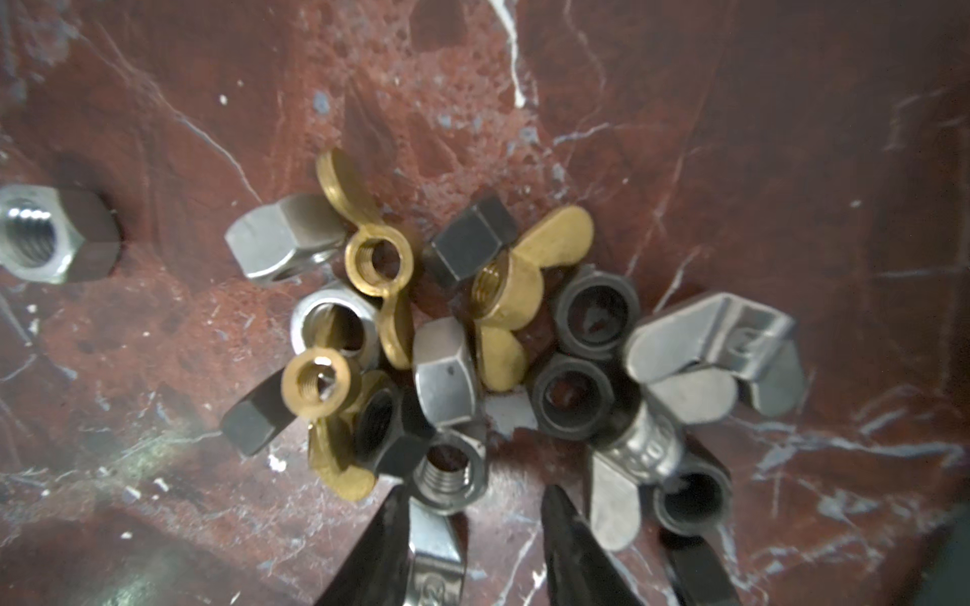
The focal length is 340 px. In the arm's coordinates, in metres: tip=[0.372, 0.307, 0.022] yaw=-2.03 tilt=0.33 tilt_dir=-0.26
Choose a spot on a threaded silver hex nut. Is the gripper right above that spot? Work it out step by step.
Threaded silver hex nut: at (448, 472)
Spot straight below the gripper: (478, 496)
Gap right in the image ≈ -0.009 m
Gap up in the image ≈ 0.001 m
Image right, in the arm's axes = (cos(yaw), sin(yaw)) = (cos(-2.03), sin(-2.03)) = (-0.443, -0.896)
Image up, in the arm's axes = (-sin(yaw), cos(yaw)) = (0.896, -0.443)
Move = gap right × image right + gap up × image up = -0.009 × (-0.443, -0.896) + 0.001 × (0.896, -0.443) = (0.005, 0.008) m
New position = tip + move = (0.372, 0.307) + (0.005, 0.008) = (0.377, 0.315) m
Distance to move = √(0.005² + 0.008²) = 0.009 m
Lined up (within 0.02 m)? 0.009 < 0.02, so yes
